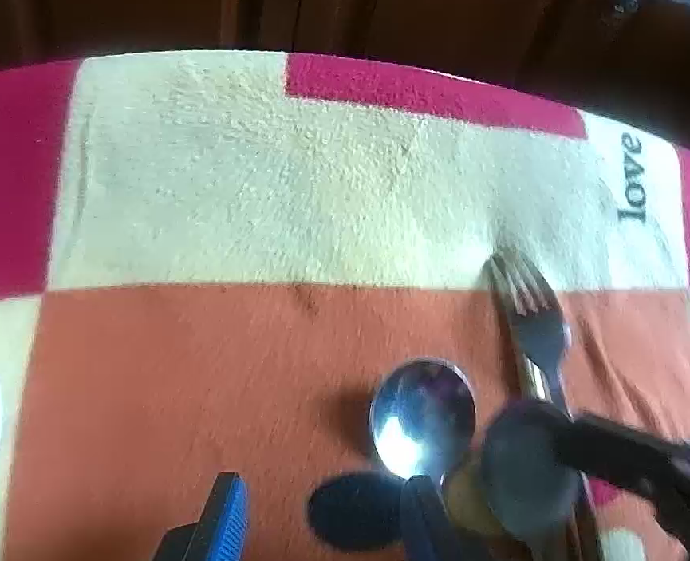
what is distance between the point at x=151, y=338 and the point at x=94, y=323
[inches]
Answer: 1.0 in
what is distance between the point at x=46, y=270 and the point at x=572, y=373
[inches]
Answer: 9.0 in
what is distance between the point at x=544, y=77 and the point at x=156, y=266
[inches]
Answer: 26.4 in
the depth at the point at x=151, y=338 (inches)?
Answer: 6.7 in
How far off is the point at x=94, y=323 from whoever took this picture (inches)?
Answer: 6.7 in
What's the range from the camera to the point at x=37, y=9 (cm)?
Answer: 45.3 cm
